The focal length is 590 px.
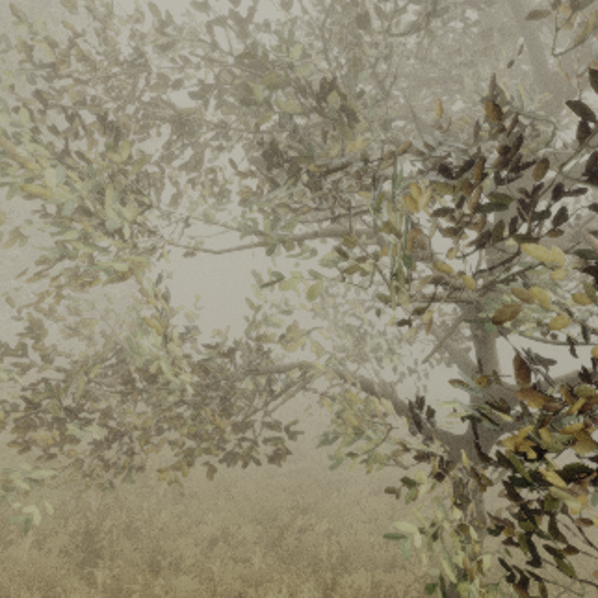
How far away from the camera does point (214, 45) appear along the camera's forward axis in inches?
289

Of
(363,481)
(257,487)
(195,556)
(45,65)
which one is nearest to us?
(45,65)

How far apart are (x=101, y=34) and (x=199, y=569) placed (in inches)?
273

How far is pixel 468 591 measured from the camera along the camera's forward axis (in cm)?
421

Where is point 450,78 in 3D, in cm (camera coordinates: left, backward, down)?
(-234, -875, -331)

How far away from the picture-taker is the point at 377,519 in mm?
12136

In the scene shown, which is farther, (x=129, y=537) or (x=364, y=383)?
(x=129, y=537)

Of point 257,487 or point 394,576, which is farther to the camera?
point 257,487

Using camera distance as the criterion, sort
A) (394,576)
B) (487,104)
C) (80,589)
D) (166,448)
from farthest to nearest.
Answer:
1. (166,448)
2. (394,576)
3. (80,589)
4. (487,104)

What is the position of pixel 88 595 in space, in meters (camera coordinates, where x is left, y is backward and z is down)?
(2.37, -7.25, 3.44)

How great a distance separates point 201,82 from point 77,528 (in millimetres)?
6402

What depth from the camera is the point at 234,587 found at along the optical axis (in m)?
7.55

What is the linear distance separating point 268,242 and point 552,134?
2.79 m

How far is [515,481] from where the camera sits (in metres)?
3.40

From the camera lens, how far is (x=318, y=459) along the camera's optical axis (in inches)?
641

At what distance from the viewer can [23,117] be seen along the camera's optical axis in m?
5.72

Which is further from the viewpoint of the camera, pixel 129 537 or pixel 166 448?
pixel 166 448

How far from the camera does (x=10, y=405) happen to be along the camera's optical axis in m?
6.64

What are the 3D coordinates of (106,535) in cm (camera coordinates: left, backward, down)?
(248, -832, 317)

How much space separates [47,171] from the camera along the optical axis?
181 inches

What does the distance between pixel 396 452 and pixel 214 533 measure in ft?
17.9

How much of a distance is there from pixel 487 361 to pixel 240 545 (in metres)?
5.10

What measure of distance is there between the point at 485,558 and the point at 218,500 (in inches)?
275
